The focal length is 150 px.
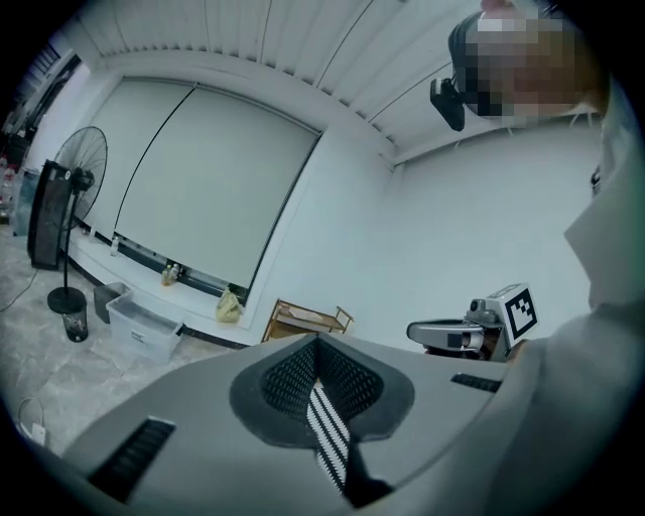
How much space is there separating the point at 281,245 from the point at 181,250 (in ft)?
3.319

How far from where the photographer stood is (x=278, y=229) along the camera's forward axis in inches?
53.21

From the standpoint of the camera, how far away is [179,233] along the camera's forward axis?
115.4cm

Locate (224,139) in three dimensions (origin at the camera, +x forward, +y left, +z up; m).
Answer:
(1.168, 0.987, 1.199)

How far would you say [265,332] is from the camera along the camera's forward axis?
136.0 cm

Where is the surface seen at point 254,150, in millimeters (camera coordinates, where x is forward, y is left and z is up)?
(1300, 679, 1086)

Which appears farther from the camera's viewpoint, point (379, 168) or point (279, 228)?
point (379, 168)

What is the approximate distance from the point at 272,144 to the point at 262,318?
70.69 inches

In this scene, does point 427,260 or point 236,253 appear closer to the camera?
point 427,260

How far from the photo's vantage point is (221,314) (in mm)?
1136

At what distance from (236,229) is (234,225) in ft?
0.144

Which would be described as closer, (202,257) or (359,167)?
(202,257)

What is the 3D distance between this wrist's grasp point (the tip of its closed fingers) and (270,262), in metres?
1.332

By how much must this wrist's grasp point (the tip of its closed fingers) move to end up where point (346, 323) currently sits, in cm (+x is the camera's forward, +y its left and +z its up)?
(137.6, -25.2, -63.3)

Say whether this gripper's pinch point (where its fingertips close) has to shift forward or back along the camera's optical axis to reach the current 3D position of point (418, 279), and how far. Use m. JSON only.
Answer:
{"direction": "forward", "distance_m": 0.968}

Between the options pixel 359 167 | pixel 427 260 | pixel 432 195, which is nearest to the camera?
pixel 427 260

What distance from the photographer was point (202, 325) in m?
1.157

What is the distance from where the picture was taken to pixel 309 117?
1349 mm

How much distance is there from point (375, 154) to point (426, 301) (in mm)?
1758

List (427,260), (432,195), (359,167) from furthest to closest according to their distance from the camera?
(359,167) > (432,195) > (427,260)

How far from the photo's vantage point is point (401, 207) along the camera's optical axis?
4.860 feet

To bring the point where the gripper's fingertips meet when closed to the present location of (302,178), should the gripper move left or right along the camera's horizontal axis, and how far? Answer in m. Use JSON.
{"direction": "left", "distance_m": 0.183}

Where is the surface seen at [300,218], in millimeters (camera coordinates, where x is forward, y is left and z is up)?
(1413, 191, 367)

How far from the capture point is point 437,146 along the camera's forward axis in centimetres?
112.7

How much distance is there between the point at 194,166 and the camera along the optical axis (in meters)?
1.109

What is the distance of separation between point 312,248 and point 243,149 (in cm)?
125.1

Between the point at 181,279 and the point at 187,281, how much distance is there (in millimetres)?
71
